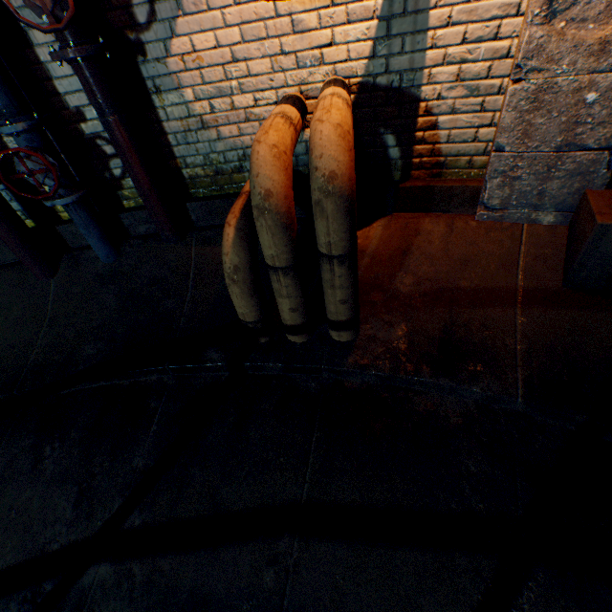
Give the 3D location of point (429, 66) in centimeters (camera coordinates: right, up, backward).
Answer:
(79, 153, -196)

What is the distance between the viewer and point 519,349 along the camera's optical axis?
6.07 feet

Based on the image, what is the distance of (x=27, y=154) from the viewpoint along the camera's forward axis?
2.12 meters

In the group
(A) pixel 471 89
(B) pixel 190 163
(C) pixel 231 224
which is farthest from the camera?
(B) pixel 190 163

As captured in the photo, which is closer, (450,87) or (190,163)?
(450,87)

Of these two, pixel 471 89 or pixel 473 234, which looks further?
pixel 473 234

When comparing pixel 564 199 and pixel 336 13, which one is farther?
pixel 564 199

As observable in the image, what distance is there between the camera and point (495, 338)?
1926 millimetres

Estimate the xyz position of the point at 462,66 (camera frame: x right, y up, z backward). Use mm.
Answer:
(977, 1497, -1912)

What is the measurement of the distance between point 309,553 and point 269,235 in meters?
1.51

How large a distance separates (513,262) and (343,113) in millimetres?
1595

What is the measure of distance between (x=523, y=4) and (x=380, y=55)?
0.77 m

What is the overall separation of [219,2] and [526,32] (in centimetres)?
180

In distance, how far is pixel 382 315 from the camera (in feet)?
7.18

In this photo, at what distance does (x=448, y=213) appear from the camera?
2453 millimetres

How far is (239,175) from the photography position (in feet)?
8.79

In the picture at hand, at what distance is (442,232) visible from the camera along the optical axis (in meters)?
2.38

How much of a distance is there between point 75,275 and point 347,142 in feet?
9.04

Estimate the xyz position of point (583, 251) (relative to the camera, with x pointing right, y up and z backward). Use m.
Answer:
(1.65, 0.32, -1.82)

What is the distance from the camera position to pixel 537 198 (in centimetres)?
208

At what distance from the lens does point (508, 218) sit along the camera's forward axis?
224 cm

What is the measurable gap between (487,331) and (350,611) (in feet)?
5.34

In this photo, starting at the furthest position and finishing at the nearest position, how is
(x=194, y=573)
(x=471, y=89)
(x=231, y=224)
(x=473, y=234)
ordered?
1. (x=473, y=234)
2. (x=471, y=89)
3. (x=231, y=224)
4. (x=194, y=573)
